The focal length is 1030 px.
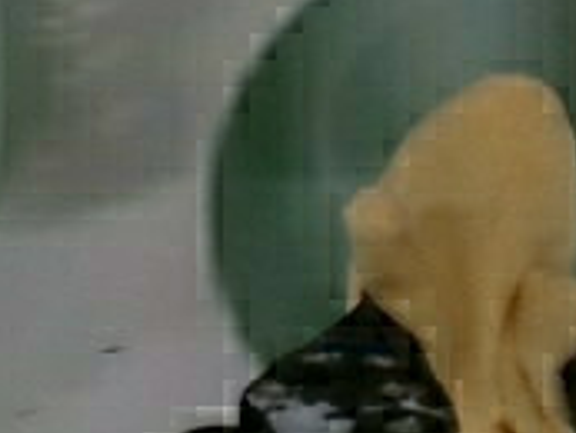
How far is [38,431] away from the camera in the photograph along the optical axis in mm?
274

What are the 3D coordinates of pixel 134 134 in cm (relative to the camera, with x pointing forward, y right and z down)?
(28.1, -4.2, -2.2)

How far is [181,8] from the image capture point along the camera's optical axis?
282mm

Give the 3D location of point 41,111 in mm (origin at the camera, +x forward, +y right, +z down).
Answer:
(279, -67, -29)

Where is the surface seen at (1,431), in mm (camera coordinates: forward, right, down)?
(274, -75, 56)

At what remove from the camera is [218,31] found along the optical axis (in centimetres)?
28.2

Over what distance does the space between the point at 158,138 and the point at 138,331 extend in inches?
2.07

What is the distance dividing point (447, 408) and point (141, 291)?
165mm

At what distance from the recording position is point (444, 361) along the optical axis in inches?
5.82

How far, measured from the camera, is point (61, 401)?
0.902ft

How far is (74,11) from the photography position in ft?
0.919

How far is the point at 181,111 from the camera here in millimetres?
282

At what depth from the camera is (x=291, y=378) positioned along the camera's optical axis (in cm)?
12.9

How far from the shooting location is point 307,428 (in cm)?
11.5

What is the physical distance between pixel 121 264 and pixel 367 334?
0.146 m
